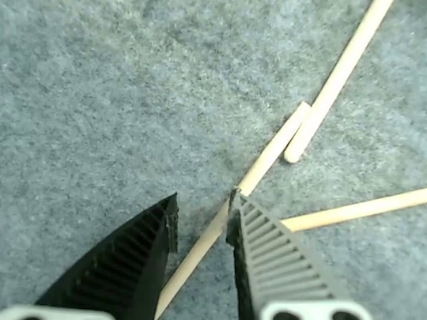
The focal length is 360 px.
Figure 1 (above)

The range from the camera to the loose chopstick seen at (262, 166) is 169 mm.
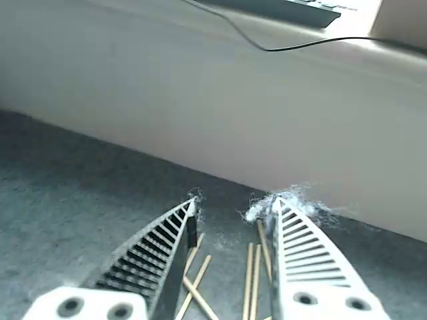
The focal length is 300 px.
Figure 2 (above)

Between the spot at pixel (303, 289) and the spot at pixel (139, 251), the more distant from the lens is the spot at pixel (139, 251).
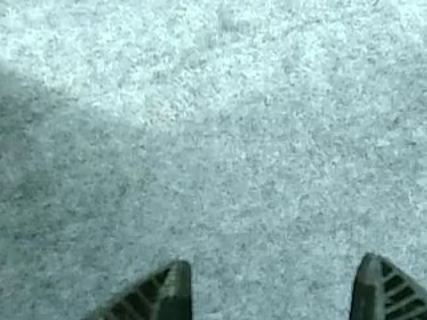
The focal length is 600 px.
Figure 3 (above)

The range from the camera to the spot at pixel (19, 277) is 180 mm.
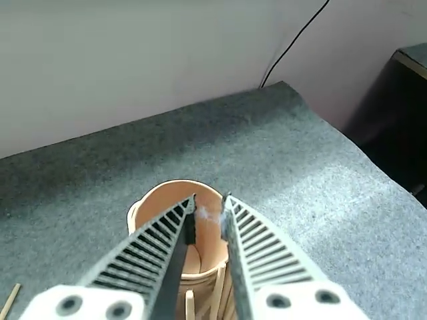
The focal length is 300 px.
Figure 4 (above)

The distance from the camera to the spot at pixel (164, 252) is 99 mm.
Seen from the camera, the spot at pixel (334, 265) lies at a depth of 404 mm.
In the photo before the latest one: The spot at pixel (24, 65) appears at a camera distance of 214 mm.
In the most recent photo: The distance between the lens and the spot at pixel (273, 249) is 94 mm.
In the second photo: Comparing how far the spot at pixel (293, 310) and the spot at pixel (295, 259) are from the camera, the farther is the spot at pixel (295, 259).
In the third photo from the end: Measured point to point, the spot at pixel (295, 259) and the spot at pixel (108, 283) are 55 mm apart.
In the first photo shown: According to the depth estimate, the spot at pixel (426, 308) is 174 mm from the camera.
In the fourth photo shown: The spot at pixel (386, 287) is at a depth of 375 mm.
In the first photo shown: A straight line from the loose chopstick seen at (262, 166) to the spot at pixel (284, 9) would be 74 mm long.
